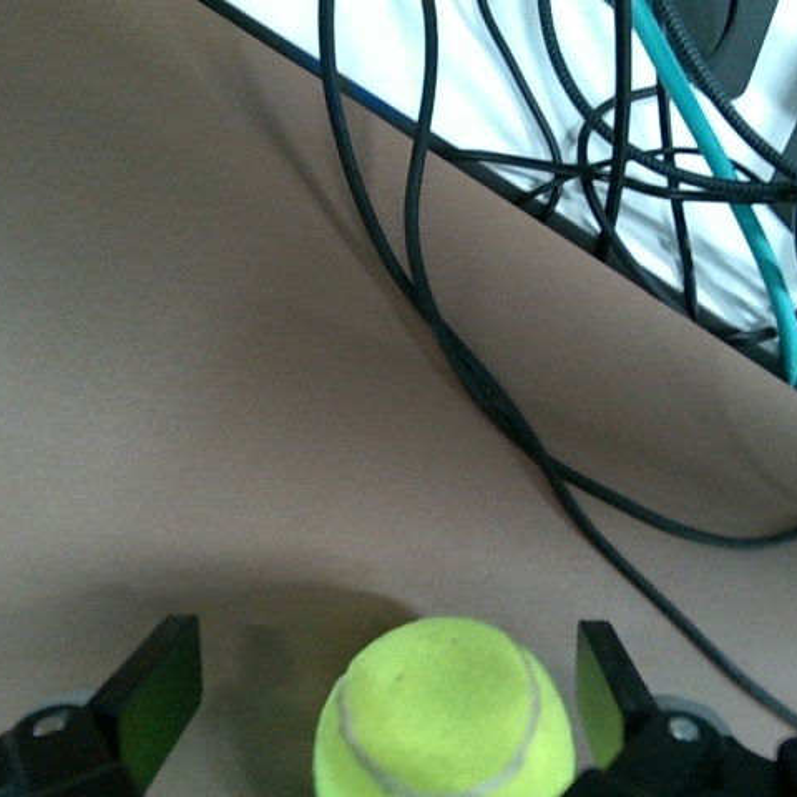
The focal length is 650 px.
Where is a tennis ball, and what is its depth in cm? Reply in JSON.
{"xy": [444, 709], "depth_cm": 14.0}
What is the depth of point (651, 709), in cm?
11.3
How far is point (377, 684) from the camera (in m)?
0.146
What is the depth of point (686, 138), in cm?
28.7
